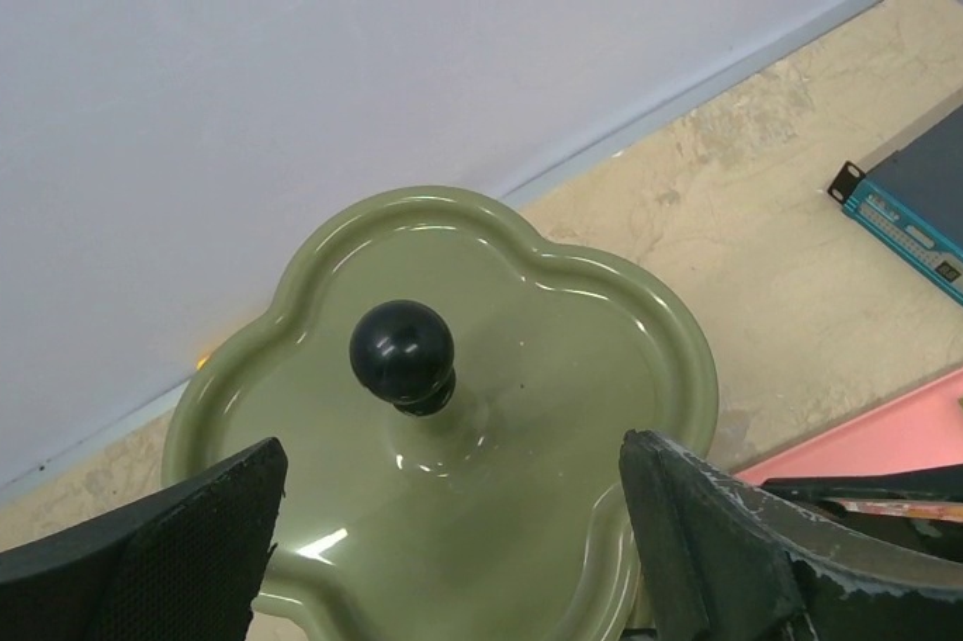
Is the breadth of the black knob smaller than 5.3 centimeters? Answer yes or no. Yes.
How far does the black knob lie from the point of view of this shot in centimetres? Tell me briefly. The distance from the camera to the black knob is 16.5 centimeters.
